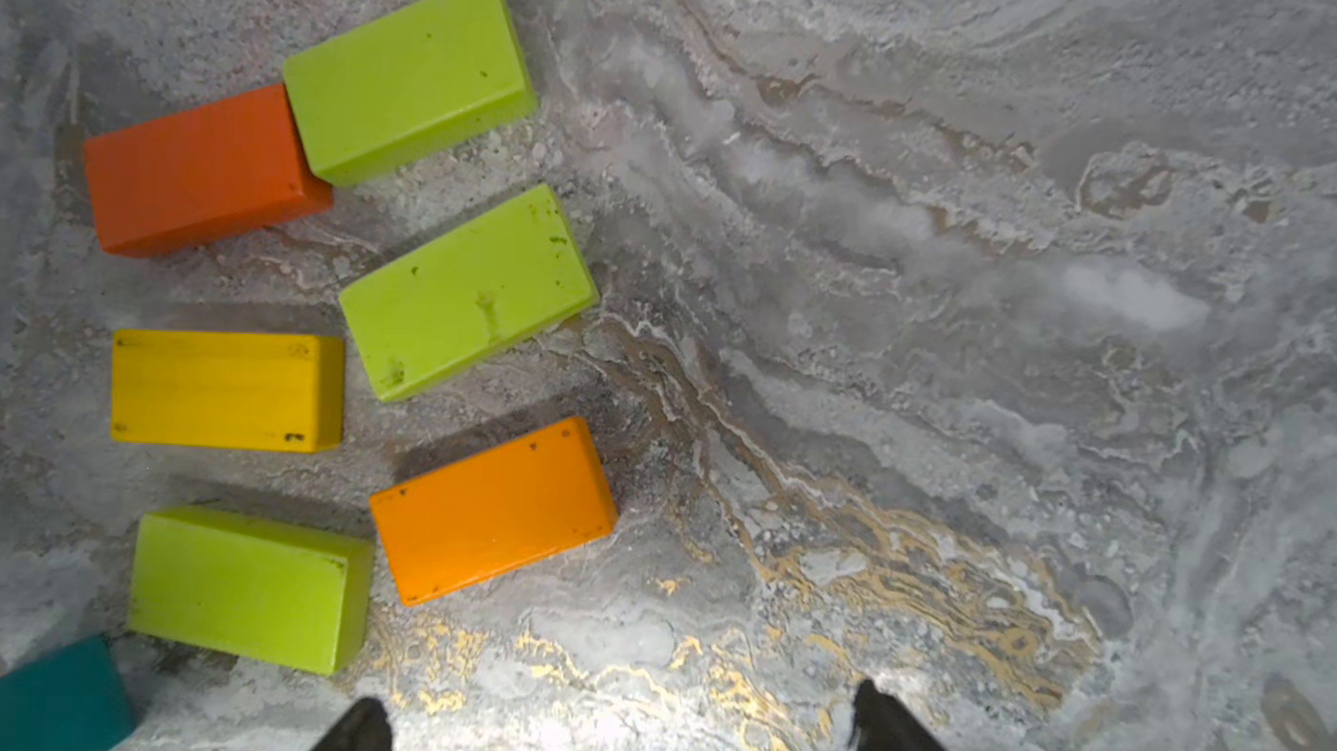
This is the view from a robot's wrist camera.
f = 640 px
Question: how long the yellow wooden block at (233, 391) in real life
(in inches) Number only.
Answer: 2.4

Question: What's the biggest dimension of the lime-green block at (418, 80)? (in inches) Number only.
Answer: 2.4

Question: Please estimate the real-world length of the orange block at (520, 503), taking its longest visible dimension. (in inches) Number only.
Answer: 2.4

